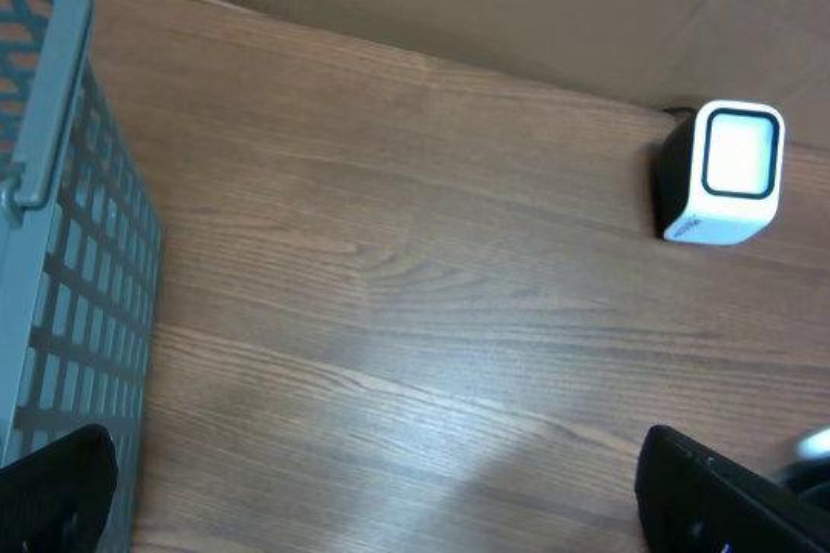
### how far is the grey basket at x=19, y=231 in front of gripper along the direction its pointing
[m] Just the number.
0.125

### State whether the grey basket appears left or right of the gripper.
left

